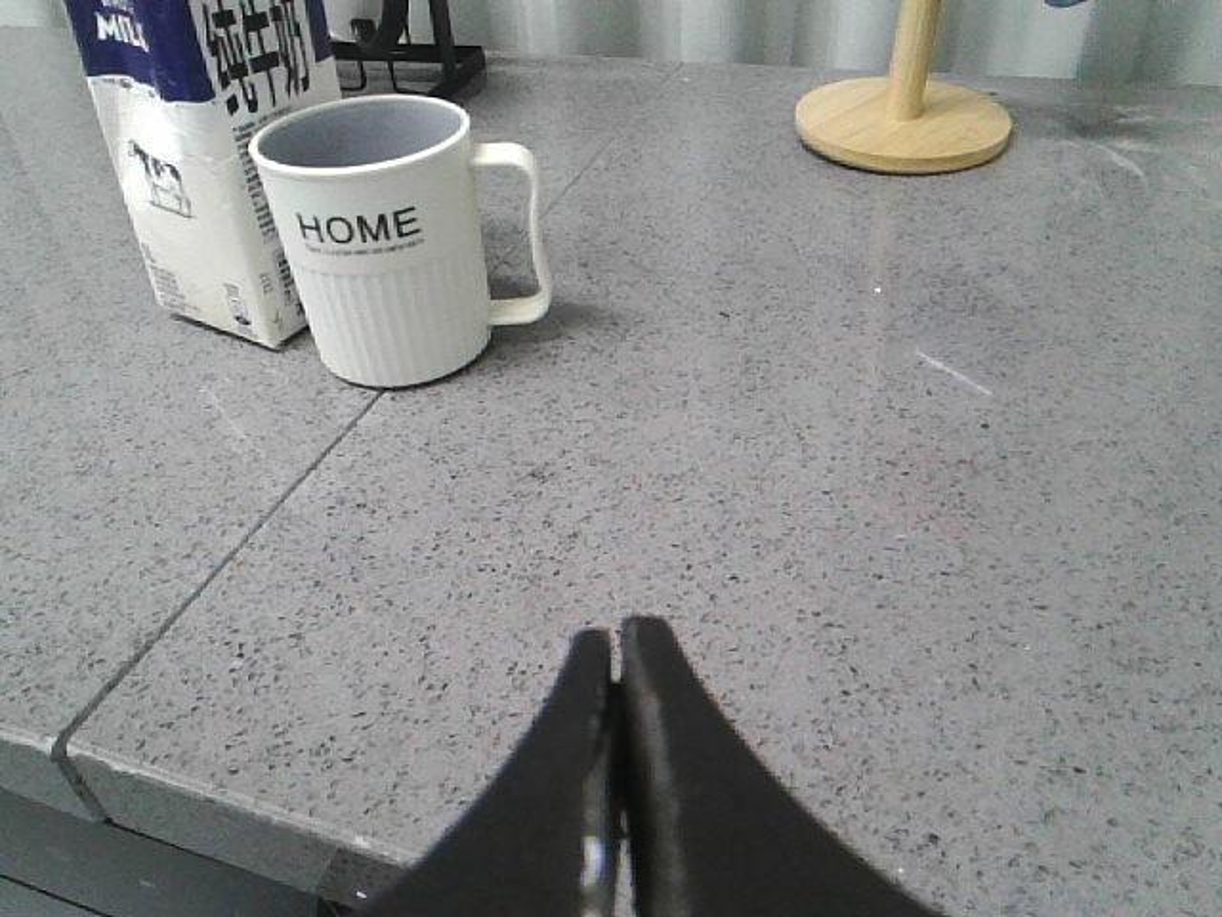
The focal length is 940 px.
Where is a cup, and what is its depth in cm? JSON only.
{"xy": [367, 176], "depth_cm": 33.0}
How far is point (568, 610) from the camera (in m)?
0.29
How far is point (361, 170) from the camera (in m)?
0.33
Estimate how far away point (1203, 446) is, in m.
0.34
